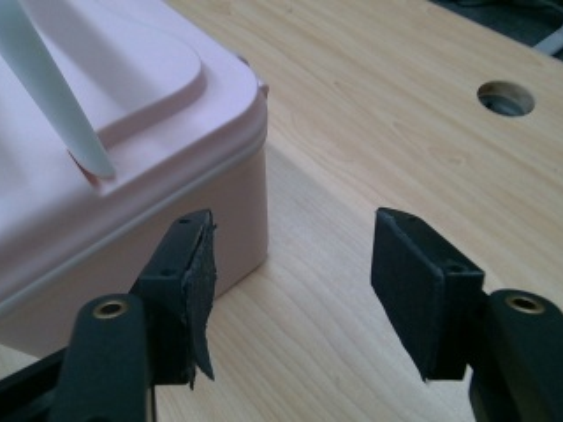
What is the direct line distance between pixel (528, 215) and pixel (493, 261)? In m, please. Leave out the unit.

0.05

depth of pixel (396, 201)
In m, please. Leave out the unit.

0.30

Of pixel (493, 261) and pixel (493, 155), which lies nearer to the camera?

pixel (493, 261)

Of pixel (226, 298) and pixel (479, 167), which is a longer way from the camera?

pixel (479, 167)

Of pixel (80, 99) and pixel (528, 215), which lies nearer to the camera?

pixel (80, 99)

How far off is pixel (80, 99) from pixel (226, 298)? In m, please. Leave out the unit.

0.16

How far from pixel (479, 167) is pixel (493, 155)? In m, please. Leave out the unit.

0.02

